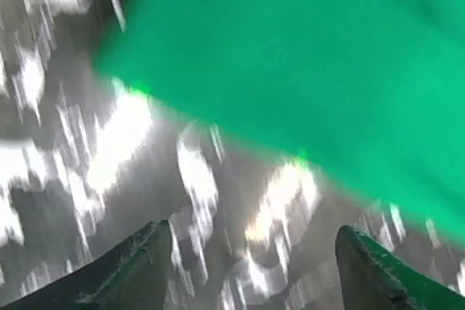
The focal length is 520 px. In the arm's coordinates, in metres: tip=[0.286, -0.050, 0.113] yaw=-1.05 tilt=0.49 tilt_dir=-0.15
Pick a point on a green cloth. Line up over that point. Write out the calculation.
Green cloth: at (441, 24)
Going straight down, the gripper lands at: (187, 115)
Offset right in the picture ≈ 0.123 m
Offset up in the picture ≈ 0.036 m
Picture right, in the arm's axes = (cos(yaw), sin(yaw)) = (cos(-1.05), sin(-1.05)) = (0.498, -0.867)
Picture up, in the arm's axes = (-sin(yaw), cos(yaw)) = (0.867, 0.498)
Move = offset right × picture right + offset up × picture up = 0.123 × (0.498, -0.867) + 0.036 × (0.867, 0.498) = (0.092, -0.089) m
New position = tip + move = (0.286, -0.050) + (0.092, -0.089) = (0.378, -0.139) m
Length of the move = √(0.092² + (-0.089)²) = 0.128 m
Lined up before the move (within 0.02 m)? 0.128 ≥ 0.02, so no
